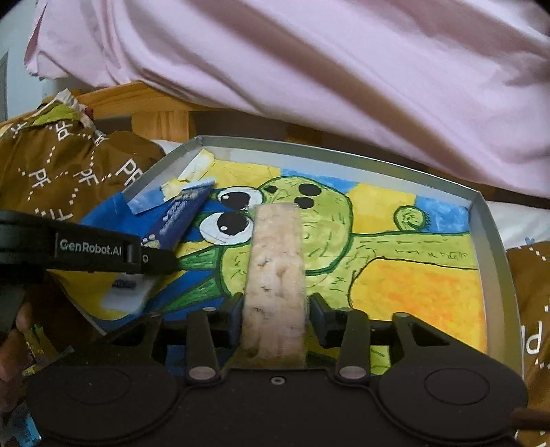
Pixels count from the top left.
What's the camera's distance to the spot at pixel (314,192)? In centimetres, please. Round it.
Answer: 26 centimetres
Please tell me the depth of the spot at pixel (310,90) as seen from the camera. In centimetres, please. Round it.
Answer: 25 centimetres
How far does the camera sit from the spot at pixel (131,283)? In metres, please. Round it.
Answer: 0.17 metres
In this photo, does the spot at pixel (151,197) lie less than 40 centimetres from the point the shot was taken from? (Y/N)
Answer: Y
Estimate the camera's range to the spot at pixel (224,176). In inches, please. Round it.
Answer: 11 inches
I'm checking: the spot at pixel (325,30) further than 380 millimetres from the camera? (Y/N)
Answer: N
